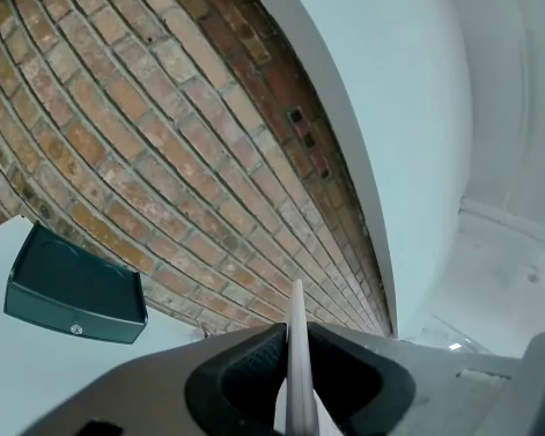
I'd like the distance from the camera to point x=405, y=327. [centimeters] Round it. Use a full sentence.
The distance from the camera to point x=405, y=327 is 174 centimetres.

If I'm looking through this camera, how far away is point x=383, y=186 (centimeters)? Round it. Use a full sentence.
The camera's distance to point x=383, y=186 comes out to 47 centimetres.

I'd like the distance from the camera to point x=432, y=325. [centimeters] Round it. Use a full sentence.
In camera coordinates, point x=432, y=325 has a depth of 187 centimetres.

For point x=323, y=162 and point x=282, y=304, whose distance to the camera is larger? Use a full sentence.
Between point x=323, y=162 and point x=282, y=304, the more distant from the lens is point x=282, y=304.

